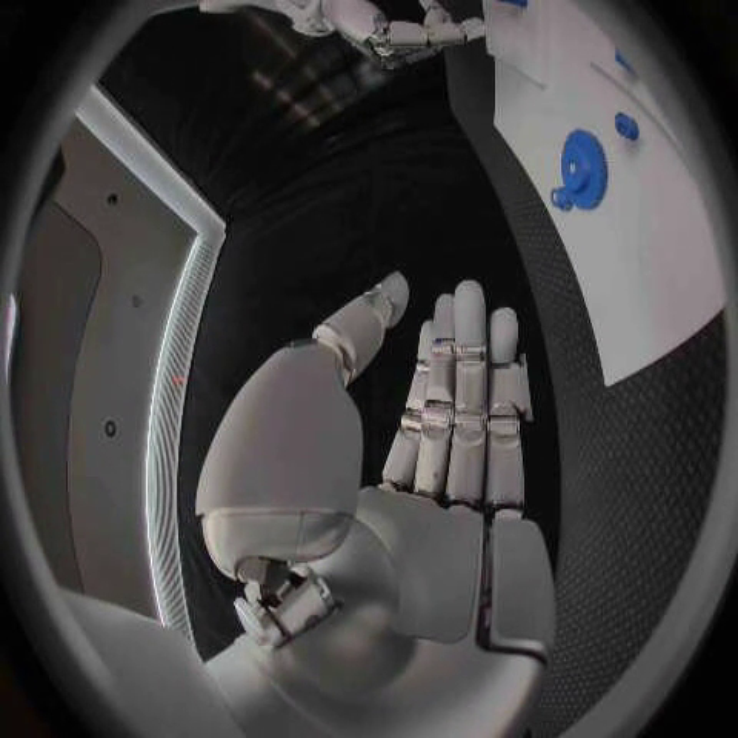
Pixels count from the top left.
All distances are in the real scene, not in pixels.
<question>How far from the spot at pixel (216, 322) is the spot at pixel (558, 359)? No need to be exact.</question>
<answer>It comes to 163 cm.</answer>
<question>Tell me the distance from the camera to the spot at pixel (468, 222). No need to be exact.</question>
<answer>The spot at pixel (468, 222) sits about 61 cm away.</answer>
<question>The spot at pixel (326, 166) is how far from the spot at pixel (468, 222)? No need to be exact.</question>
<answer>Straight line: 90 cm.</answer>
